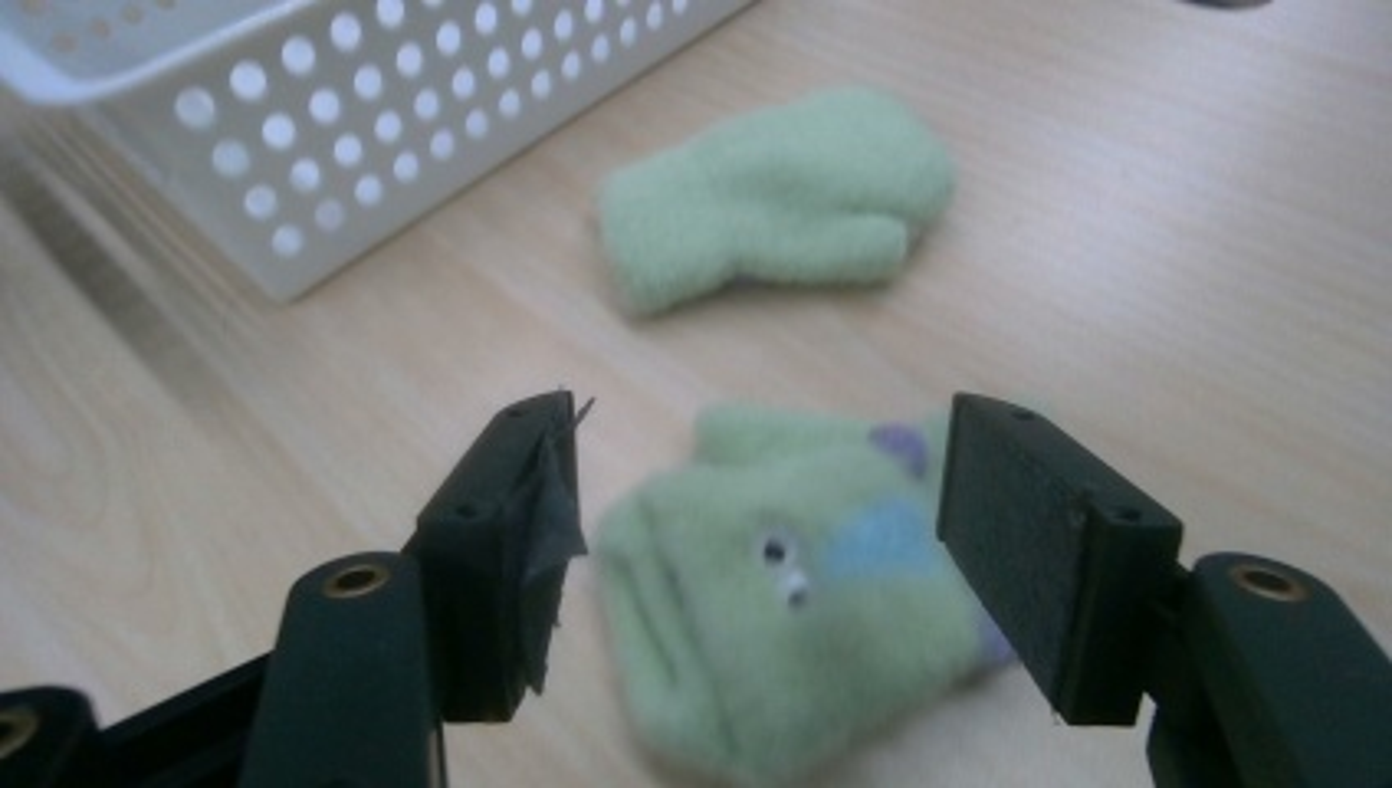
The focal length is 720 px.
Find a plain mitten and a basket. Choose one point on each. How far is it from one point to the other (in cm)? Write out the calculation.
Plain mitten: pixel (773, 198), depth ~ 22.2 cm
Basket: pixel (329, 149), depth ~ 21.3 cm
Gap in the image plane ~ 13.5 cm
Depth gap = 22.2 - 21.3 = 0.9 cm
Distance = sqrt(gap in the image plane**2 + depth gap**2) = sqrt(13.5**2 + 0.9**2) = 13.5 cm
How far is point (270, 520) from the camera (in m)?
0.190
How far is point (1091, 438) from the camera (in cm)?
18.8
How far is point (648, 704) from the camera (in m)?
0.144
